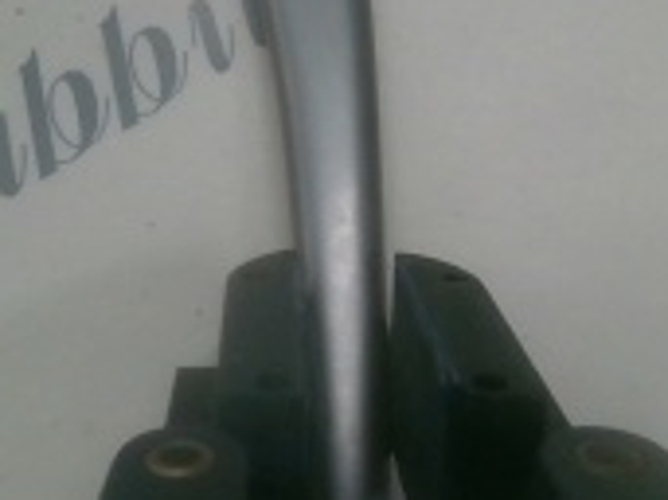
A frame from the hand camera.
- distance from camera to the metal utensil handle near (322,99): 101 millimeters
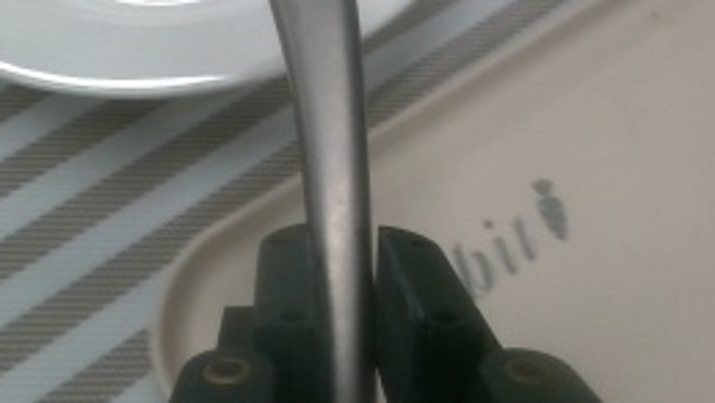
- distance from camera to the metal utensil handle near (332,172): 94 millimeters
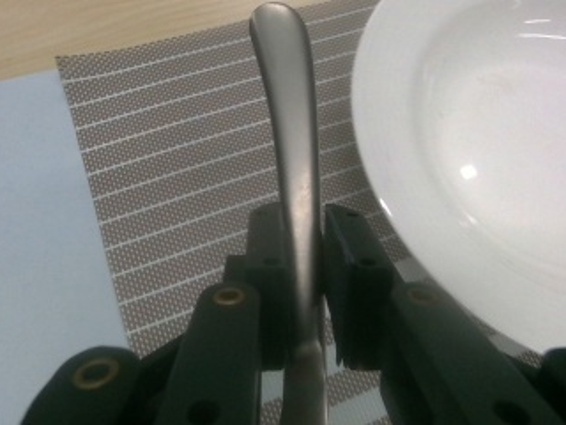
- distance from camera to the metal utensil handle near (292,133): 96 millimeters
